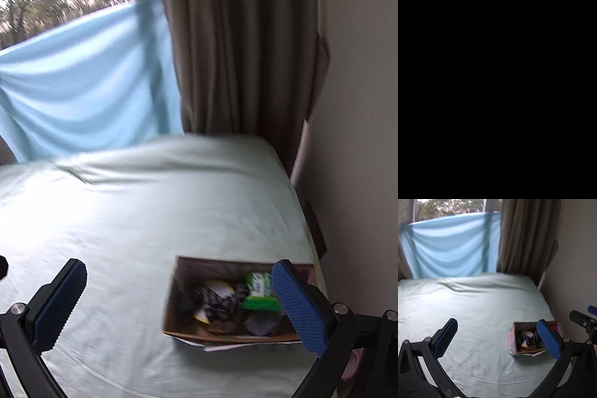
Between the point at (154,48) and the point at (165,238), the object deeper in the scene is the point at (154,48).
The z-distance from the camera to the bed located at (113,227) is 567 millimetres.
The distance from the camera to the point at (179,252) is 512 millimetres.
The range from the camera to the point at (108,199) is 634 millimetres.
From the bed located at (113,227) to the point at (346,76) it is 793 millimetres.
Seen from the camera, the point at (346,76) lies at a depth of 444 millimetres.
